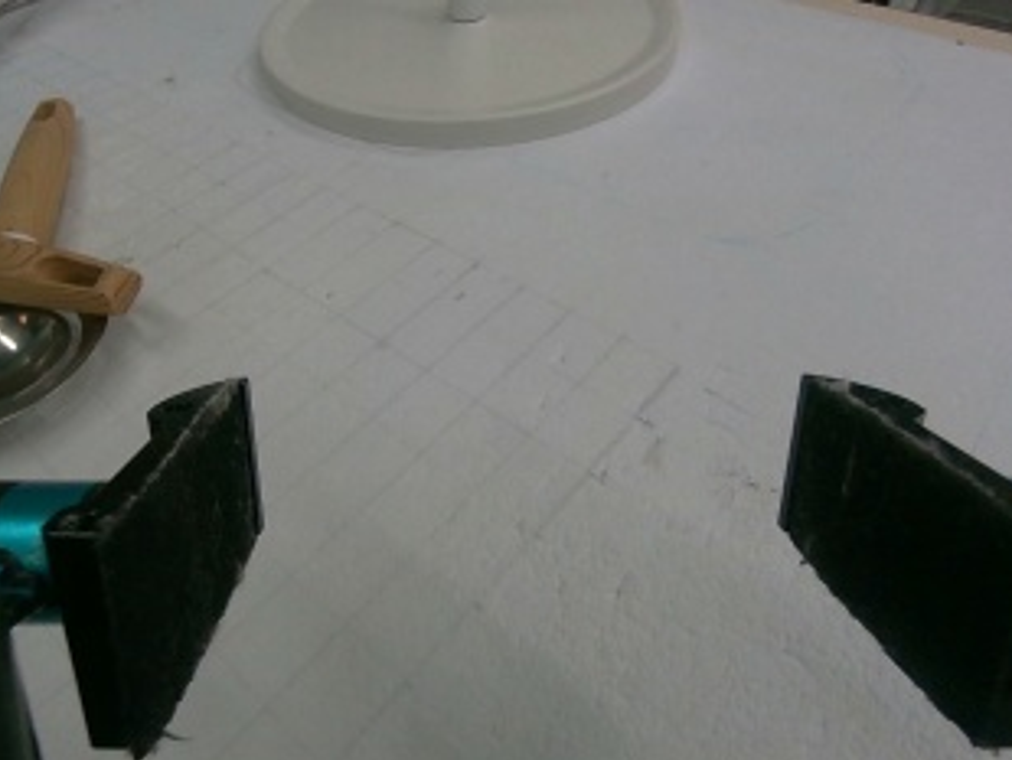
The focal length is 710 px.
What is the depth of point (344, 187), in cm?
28.2
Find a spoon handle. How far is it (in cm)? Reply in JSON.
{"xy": [27, 210], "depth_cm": 25.2}
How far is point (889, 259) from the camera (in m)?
0.235
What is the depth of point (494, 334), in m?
0.225
